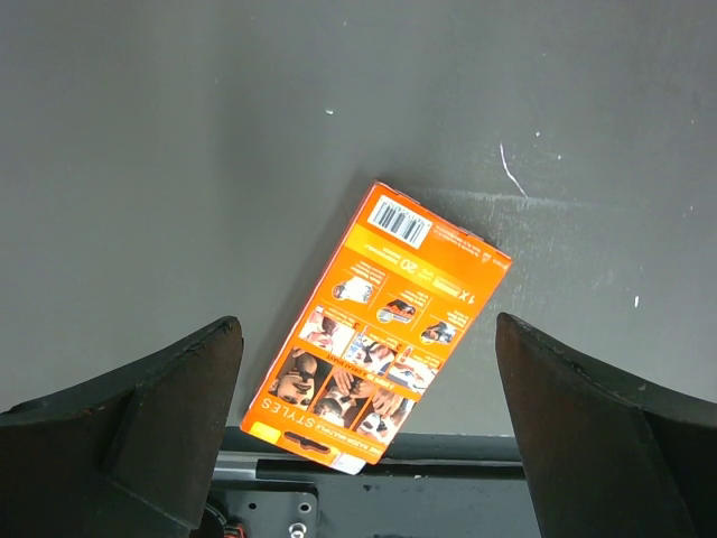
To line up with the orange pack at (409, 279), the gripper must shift right.
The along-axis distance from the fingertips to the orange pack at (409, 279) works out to 88 mm.
